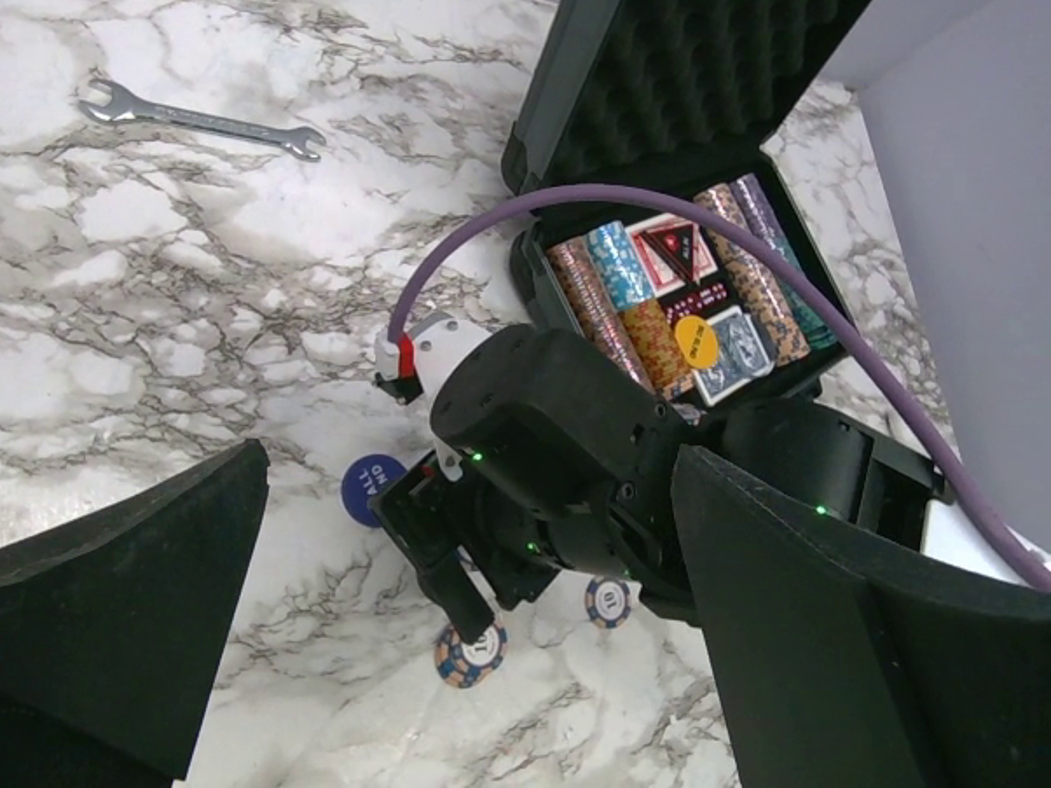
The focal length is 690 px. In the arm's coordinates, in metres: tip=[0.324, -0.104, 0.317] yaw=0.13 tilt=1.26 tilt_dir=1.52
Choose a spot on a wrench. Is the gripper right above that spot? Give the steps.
Wrench: pixel (126, 105)
Spot straight below the gripper: (243, 558)
Offset right in the picture ≈ -0.105 m
Offset up in the picture ≈ 0.276 m
Picture right, in the arm's axes = (cos(yaw), sin(yaw)) = (cos(0.13), sin(0.13)) = (0.992, 0.130)
Picture up, in the arm's axes = (-sin(yaw), cos(yaw)) = (-0.130, 0.992)
Move = offset right · picture right + offset up · picture up = -0.105 · (0.992, 0.130) + 0.276 · (-0.130, 0.992) = (-0.140, 0.260) m
Goal = tip + move = (0.324, -0.104) + (-0.140, 0.260) = (0.184, 0.156) m
Length of the move = √((-0.140)² + 0.260²) = 0.295 m
Lined up (within 0.02 m)? 0.295 ≥ 0.02, so no
